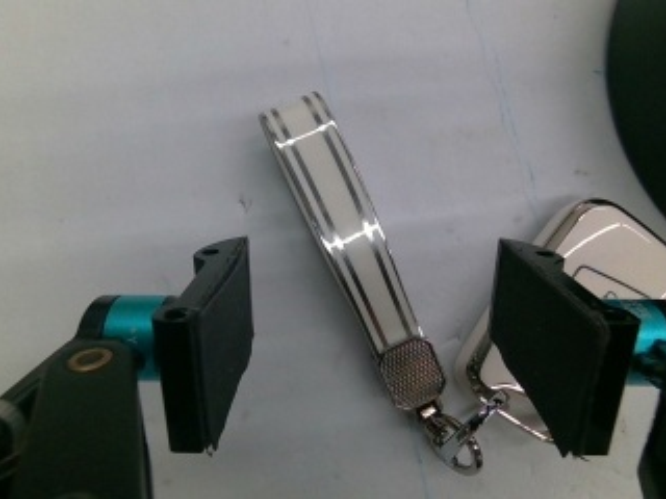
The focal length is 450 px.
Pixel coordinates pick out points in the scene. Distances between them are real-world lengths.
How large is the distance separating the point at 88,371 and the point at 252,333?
60mm

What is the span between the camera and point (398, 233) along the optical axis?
0.446ft

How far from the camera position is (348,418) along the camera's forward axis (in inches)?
5.01

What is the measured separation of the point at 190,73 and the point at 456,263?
0.100 metres

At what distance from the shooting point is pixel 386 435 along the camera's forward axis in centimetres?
12.7

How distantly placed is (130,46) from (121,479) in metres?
0.133

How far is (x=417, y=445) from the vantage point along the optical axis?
12.7 centimetres

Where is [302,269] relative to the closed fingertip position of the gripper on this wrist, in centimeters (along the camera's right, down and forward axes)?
(-1.7, -0.2, 1.9)

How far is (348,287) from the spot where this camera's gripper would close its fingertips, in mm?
8

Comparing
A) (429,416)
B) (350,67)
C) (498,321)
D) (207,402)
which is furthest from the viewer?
(350,67)

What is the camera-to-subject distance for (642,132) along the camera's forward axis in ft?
0.446

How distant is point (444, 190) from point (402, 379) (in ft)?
0.191

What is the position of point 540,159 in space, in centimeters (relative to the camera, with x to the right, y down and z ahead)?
(6.5, -2.9, 14.2)

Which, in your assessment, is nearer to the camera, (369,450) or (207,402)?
(207,402)

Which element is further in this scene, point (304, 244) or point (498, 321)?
point (304, 244)

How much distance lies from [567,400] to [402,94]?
0.335ft

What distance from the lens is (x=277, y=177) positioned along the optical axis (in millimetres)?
136

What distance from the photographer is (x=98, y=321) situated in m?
0.078

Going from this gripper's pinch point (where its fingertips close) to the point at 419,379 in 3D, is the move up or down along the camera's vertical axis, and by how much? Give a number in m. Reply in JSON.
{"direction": "down", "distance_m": 0.027}

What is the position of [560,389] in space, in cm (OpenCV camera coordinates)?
(3.8, 2.4, 7.6)

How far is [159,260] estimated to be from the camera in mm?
130

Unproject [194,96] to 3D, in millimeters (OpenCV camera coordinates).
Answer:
(-43, -47, 138)

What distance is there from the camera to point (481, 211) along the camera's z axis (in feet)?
0.455

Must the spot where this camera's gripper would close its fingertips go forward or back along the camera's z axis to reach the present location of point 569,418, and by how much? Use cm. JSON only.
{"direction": "back", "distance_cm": 4.0}

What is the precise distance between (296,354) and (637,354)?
3.26 inches

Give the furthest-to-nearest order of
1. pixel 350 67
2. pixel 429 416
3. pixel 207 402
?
pixel 350 67 → pixel 429 416 → pixel 207 402

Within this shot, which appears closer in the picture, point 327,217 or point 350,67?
point 327,217
